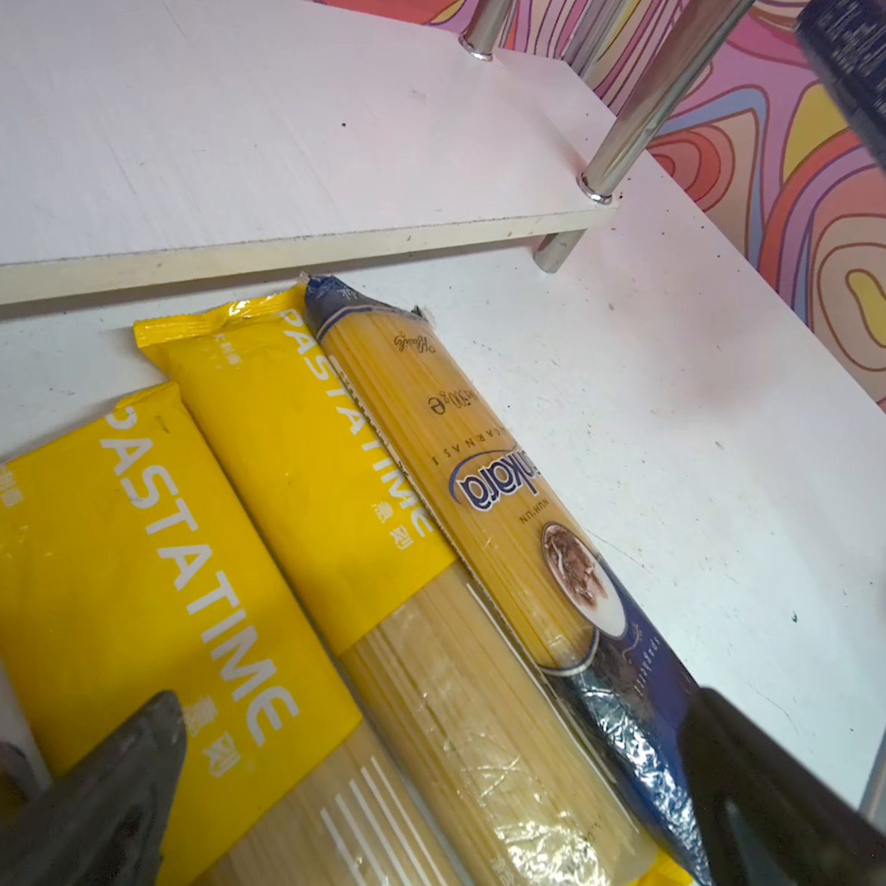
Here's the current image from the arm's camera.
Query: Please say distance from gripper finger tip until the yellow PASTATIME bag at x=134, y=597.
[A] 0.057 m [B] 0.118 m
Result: [B]
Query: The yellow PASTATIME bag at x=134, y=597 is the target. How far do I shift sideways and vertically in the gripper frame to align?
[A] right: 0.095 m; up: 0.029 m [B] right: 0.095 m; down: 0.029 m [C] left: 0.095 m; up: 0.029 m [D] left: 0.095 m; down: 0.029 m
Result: [D]
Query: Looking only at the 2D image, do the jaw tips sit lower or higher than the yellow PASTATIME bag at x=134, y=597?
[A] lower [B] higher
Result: [A]
